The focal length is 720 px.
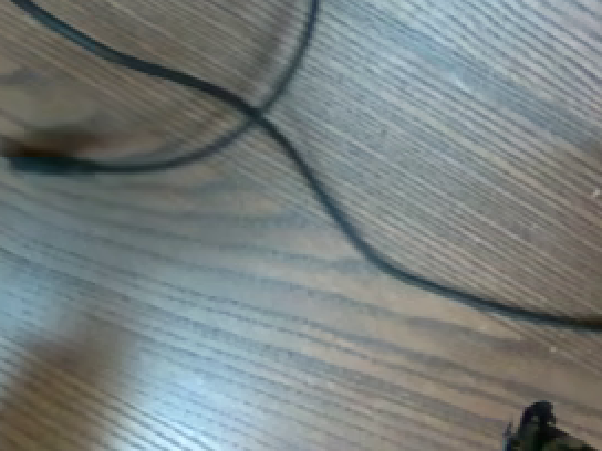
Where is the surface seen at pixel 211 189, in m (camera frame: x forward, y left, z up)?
(0.315, 0.040, 0.016)

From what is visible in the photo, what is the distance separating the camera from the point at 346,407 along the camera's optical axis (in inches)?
13.85

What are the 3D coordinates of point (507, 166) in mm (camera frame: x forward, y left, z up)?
(322, -85, 25)

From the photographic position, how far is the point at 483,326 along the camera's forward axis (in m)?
0.34

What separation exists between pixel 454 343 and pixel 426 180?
0.258 ft

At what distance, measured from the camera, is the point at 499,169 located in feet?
1.06

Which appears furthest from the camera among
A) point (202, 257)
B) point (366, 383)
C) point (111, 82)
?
point (366, 383)

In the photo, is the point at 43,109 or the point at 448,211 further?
the point at 448,211

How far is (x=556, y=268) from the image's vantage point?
0.34 m

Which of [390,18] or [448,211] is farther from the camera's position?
[448,211]

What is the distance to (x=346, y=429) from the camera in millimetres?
355

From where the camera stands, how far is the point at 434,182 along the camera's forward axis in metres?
0.32

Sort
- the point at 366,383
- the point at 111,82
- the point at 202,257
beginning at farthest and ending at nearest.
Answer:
the point at 366,383, the point at 202,257, the point at 111,82

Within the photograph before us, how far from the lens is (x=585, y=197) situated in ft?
1.08

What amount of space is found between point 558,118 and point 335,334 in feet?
0.43

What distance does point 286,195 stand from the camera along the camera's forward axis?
12.53 inches

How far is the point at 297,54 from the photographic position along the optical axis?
30.1 centimetres

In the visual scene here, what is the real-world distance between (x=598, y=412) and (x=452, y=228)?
11.4 centimetres

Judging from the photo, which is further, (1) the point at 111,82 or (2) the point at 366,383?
(2) the point at 366,383

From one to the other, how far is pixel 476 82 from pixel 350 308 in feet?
0.36

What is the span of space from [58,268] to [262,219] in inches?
3.80

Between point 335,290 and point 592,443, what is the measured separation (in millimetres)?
142

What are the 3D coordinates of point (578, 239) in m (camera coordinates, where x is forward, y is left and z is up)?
(0.334, -0.117, -0.006)
